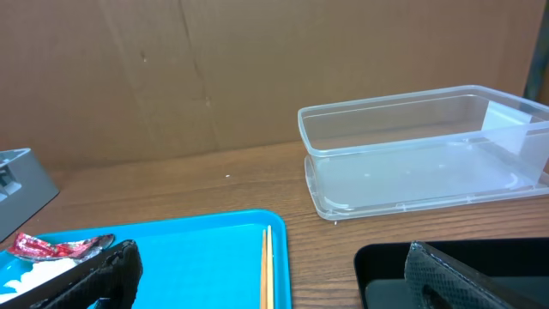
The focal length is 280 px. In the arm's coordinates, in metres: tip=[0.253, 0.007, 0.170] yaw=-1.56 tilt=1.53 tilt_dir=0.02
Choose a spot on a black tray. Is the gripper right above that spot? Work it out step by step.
Black tray: pixel (511, 260)
Where the gripper would land: below the image
Offset right in the image ~ 0.201 m
Offset up in the image ~ 0.117 m
Image right, in the arm's axes = (cos(yaw), sin(yaw)) = (cos(-1.56), sin(-1.56)) = (0.011, -1.000)
Image up, in the arm's axes = (-sin(yaw), cos(yaw)) = (1.000, 0.011)
Move = offset right * image right + offset up * image up = 0.201 * (0.011, -1.000) + 0.117 * (1.000, 0.011) = (0.119, -0.200) m
Goal = tip + move = (0.253, 0.007) + (0.119, -0.200) = (0.372, -0.193) m
Length of the move = sqrt(0.119**2 + (-0.200)**2) = 0.233 m
Lined up (within 0.02 m)? 0.233 >= 0.02, so no
